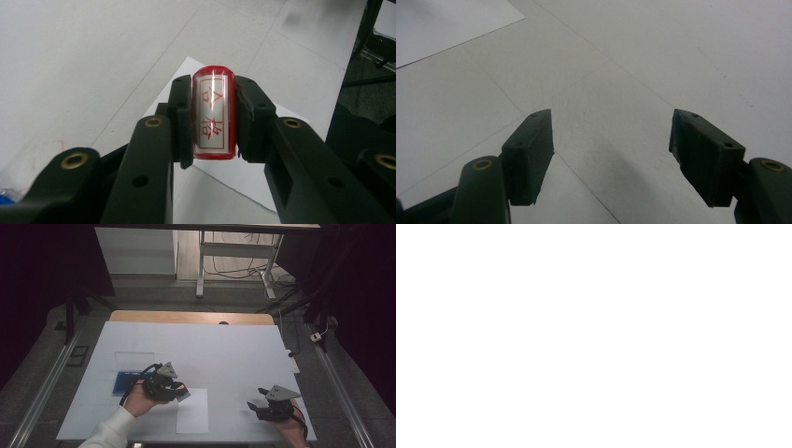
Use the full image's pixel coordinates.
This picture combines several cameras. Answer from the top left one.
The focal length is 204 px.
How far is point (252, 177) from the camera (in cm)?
19.1
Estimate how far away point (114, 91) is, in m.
0.206
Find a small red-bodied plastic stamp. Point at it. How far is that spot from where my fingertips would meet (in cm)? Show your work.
Where the fingertips would meet: pixel (207, 103), depth ≈ 10.8 cm
Small red-bodied plastic stamp: pixel (213, 112), depth ≈ 10.0 cm
Forward = object depth - fingertip depth = 10.0 - 10.8 = -0.8 cm
Right of the fingertips ≈ 0.3 cm
Down from the fingertips ≈ 0.5 cm
Distance = √(forward² + right² + down²) = √((-0.8)² + 0.3² + 0.5²) = 1.0 cm
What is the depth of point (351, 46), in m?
0.270
